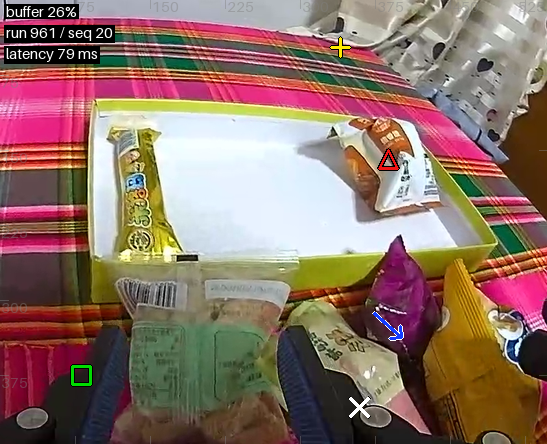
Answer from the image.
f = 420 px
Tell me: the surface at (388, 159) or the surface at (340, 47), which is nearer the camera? The surface at (388, 159)
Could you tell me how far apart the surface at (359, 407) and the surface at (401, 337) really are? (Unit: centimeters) 12.6 cm
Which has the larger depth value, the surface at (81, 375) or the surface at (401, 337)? The surface at (401, 337)
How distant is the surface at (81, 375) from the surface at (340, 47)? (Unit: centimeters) 66.3 cm
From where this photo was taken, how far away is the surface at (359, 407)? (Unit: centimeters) 8.5 cm
